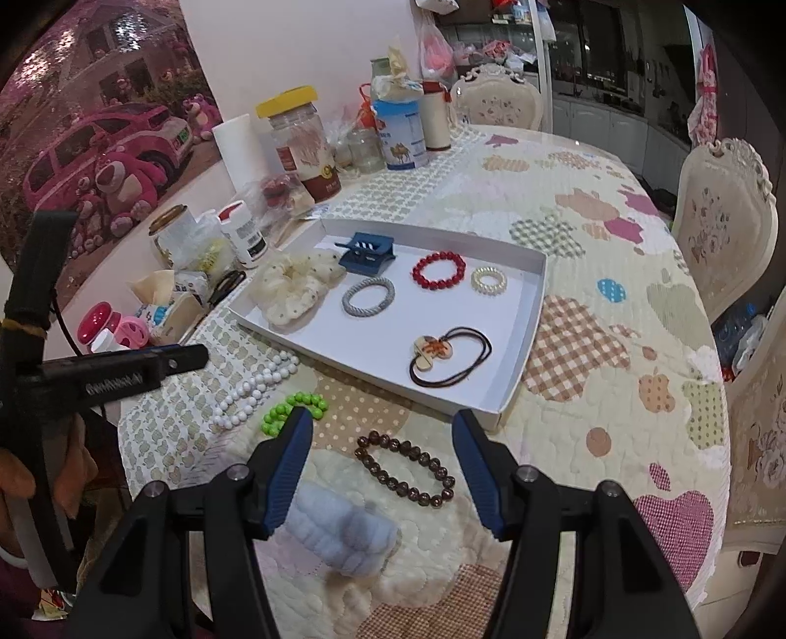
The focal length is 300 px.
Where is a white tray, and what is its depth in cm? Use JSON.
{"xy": [372, 349], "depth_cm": 29.7}
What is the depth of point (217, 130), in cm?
41.6
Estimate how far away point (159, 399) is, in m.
0.317
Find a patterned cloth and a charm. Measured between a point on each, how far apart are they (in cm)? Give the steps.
Patterned cloth: pixel (623, 363), depth ≈ 22.2 cm
Charm: pixel (430, 347), depth ≈ 27.7 cm
Gap in the image plane ≈ 19.3 cm
Depth gap = 27.7 − 22.2 = 5.5 cm
Straight-line distance = √(gap in the image plane² + depth gap²) = √(19.3² + 5.5²) = 20.1 cm
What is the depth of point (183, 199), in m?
0.443
